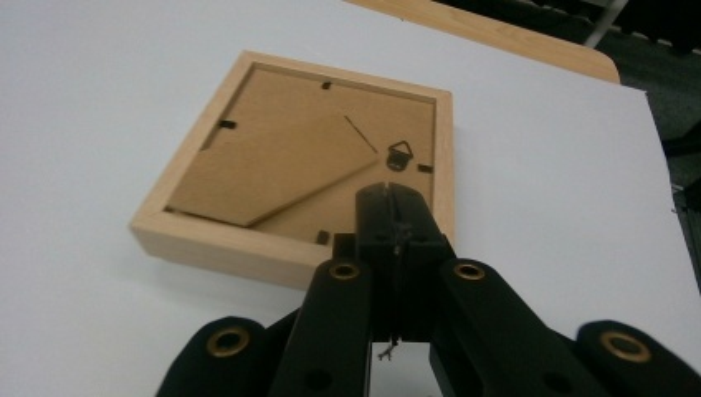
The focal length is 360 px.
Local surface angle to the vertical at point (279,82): 89°
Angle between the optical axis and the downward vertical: 37°
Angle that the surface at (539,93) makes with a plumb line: 90°
